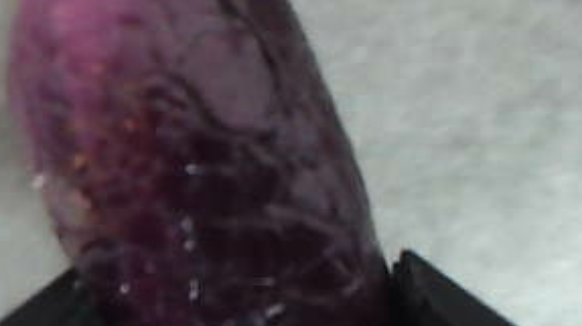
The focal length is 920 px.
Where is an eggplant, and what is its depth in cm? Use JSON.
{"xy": [209, 256], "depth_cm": 10.8}
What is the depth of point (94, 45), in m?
0.105
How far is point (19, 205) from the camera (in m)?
0.153
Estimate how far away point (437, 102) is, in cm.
15.5
